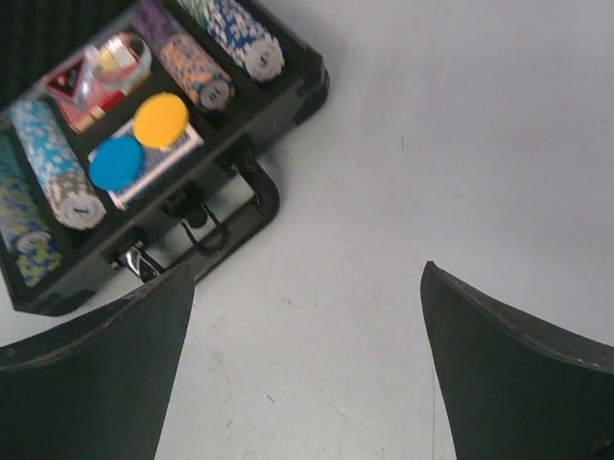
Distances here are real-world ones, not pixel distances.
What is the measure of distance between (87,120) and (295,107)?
19.8cm

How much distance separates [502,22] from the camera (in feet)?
1.206

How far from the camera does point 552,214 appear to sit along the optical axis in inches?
11.94

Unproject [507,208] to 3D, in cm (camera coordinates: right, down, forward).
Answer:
(15.2, -1.6, 31.3)

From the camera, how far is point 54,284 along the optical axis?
33.6 cm

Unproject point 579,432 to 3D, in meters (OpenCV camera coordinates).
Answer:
(0.043, 0.032, 0.064)

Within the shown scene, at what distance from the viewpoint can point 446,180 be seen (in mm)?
334

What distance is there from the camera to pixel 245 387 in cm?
32.3

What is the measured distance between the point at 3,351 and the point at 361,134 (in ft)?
1.077

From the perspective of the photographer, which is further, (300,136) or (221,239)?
(300,136)

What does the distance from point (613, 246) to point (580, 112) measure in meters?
0.111

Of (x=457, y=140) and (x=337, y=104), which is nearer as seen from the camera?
(x=457, y=140)

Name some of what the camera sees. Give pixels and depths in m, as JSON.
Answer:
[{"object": "case handle", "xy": [230, 225], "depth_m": 0.349}]

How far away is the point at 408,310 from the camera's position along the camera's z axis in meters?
0.309

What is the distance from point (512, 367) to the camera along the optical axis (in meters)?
0.084

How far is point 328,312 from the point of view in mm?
325

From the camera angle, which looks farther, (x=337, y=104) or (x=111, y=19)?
(x=111, y=19)

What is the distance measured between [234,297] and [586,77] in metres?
0.340
